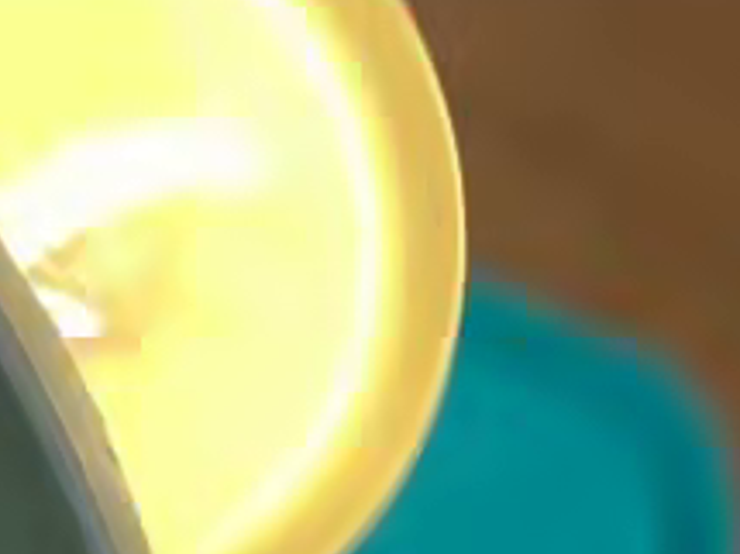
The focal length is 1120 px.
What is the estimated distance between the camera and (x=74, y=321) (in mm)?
241

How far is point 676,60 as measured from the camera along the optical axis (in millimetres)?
319

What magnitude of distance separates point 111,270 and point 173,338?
0.068 feet

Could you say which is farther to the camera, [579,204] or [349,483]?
[579,204]

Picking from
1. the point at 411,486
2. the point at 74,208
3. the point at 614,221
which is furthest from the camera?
the point at 614,221

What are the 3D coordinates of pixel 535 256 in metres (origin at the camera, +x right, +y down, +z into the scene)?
(0.041, -0.004, 0.295)

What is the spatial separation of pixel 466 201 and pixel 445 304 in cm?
4.8

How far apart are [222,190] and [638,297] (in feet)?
0.38

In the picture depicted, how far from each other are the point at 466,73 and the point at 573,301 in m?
0.06

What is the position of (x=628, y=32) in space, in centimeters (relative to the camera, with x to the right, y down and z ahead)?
(6.5, -6.3, 31.4)

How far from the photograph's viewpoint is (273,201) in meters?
0.25

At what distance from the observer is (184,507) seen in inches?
9.50

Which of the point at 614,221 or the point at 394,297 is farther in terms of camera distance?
the point at 614,221

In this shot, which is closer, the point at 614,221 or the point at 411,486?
the point at 411,486

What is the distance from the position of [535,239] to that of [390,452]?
0.250 feet

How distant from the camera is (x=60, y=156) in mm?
242

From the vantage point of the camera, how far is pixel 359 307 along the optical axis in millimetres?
251

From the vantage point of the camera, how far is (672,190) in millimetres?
313

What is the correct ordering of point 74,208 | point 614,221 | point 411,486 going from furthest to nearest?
point 614,221 → point 411,486 → point 74,208

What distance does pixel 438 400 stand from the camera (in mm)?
279

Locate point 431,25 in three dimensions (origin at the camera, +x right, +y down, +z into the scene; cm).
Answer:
(1.4, -6.2, 29.3)

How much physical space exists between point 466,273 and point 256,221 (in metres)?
0.06

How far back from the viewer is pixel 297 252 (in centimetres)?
25.4
